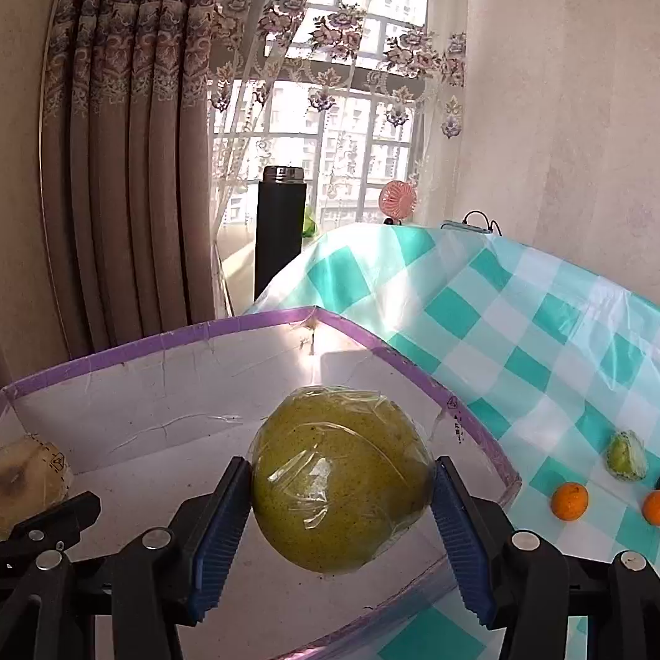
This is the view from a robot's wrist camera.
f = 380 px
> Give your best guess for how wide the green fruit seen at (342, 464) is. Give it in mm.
57 millimeters
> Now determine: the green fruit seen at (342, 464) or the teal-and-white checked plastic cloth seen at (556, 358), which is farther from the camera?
the teal-and-white checked plastic cloth
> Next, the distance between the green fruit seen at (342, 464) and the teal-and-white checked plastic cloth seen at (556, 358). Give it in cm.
44.2 centimeters
